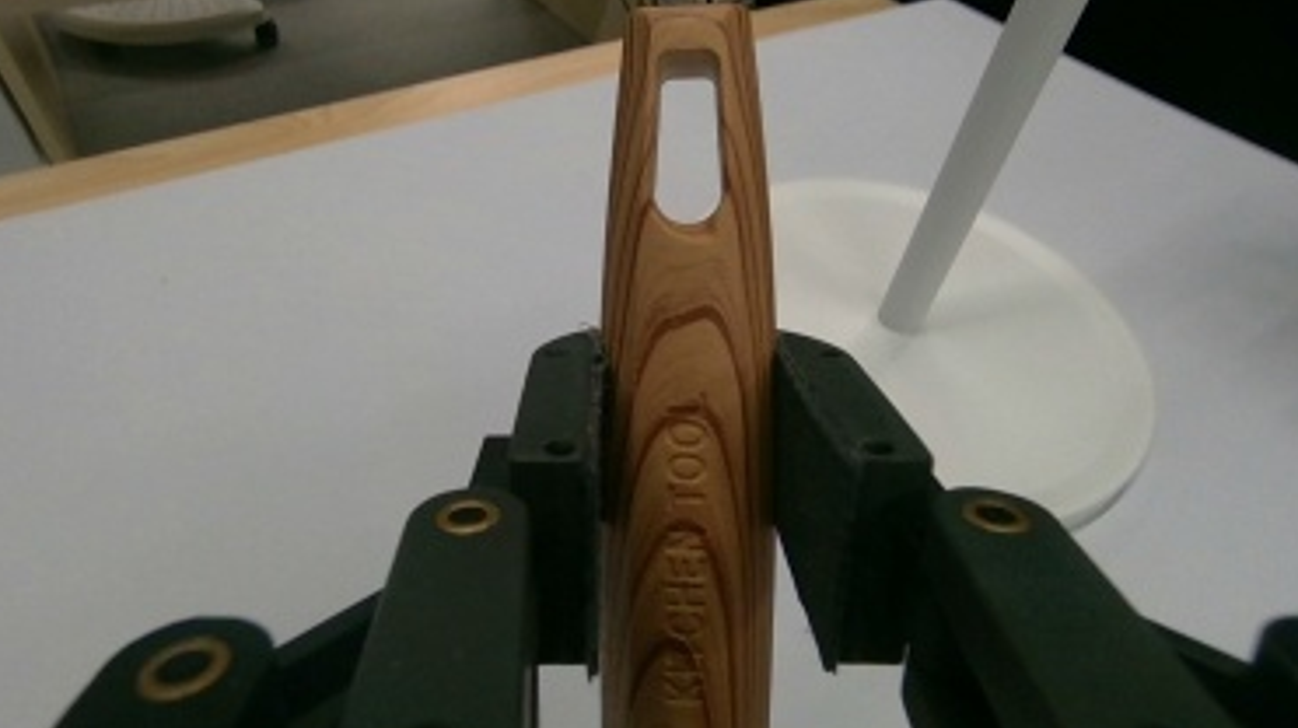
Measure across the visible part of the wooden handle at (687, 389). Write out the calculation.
Physical size ≈ 1.9 cm
Edges: (612, 389), (766, 391)
Size in the image = √((766 − 612)² + (391 − 389)²) = 154 px
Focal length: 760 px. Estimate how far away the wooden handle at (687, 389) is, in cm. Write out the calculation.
Depth = focal length × physical size / size in the image = 760 × 1.9 / 154 = 9.4 cm
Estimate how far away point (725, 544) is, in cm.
9.3
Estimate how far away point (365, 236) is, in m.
0.360
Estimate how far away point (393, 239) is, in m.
0.360
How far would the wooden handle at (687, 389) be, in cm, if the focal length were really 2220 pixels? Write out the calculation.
Depth = focal length × physical size / size in the image = 2220 × 1.9 / 154 = 27.4 cm
